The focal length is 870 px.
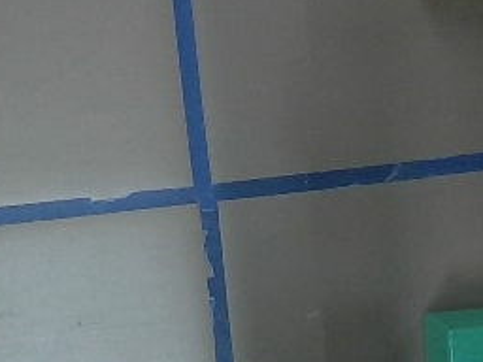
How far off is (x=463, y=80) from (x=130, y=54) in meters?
0.179

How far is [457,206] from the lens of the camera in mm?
486

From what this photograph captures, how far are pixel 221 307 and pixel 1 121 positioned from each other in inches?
6.24

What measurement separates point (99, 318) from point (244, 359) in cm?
8.5

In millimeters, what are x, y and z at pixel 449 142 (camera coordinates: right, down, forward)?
(113, -20, 485)

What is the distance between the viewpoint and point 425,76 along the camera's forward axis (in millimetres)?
483

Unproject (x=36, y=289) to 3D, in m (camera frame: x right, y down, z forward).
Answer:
(-0.114, 0.060, 0.477)

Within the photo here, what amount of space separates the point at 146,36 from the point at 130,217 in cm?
9.8

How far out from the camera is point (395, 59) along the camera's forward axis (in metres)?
0.482

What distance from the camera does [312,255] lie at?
0.484m

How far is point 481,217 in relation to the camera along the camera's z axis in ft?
1.598

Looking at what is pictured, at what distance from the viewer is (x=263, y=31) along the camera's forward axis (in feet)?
1.568

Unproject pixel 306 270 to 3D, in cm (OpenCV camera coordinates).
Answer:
(3.6, 5.0, 48.4)

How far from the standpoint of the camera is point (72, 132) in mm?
475

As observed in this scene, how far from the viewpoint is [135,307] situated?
48.0cm

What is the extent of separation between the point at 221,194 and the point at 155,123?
2.09 inches

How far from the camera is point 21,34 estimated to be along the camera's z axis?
1.547 ft
